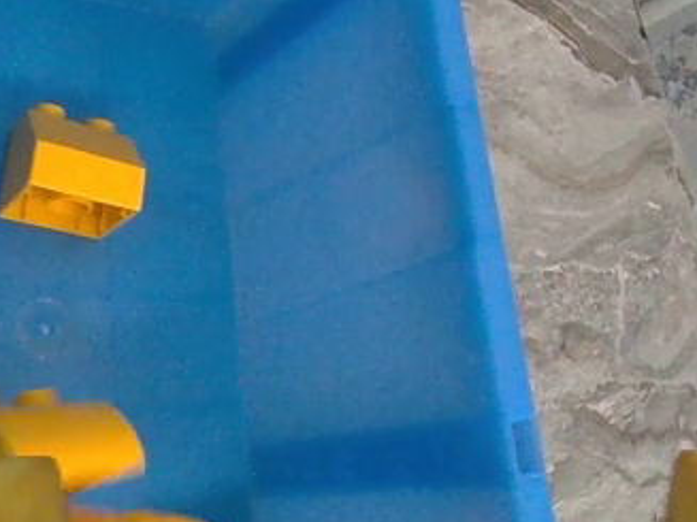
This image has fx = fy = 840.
Which sits closer to the camera, pixel <5, 96> or pixel <646, 56>, in this frame?
pixel <5, 96>
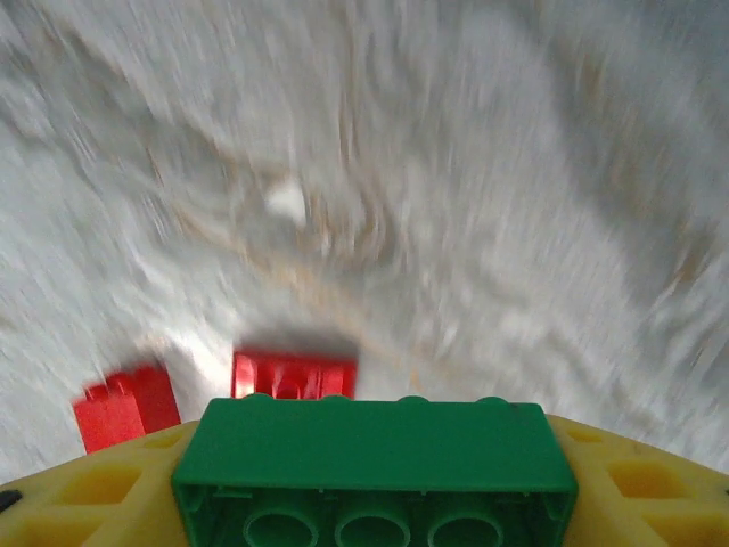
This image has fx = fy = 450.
Which sits closer to the camera, pixel <606, 266> or pixel <147, 496>, in this frame?
pixel <147, 496>
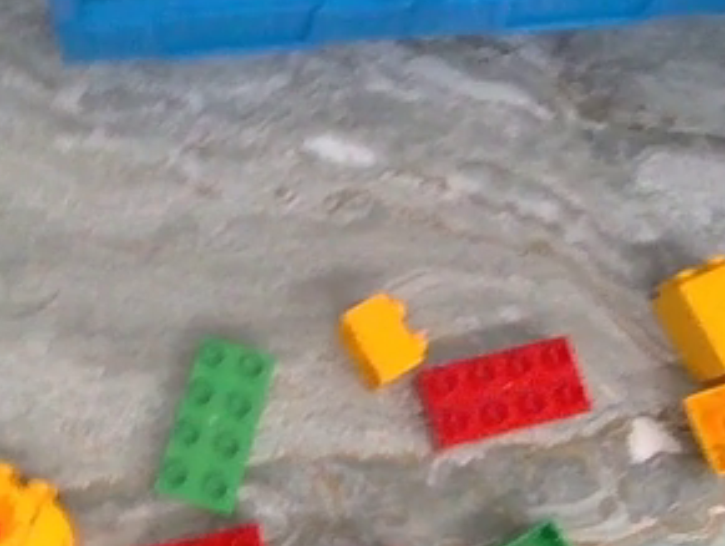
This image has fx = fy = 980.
Which sits closer to the camera, pixel <713, 93> or pixel <178, 499>, in this frame?
pixel <178, 499>
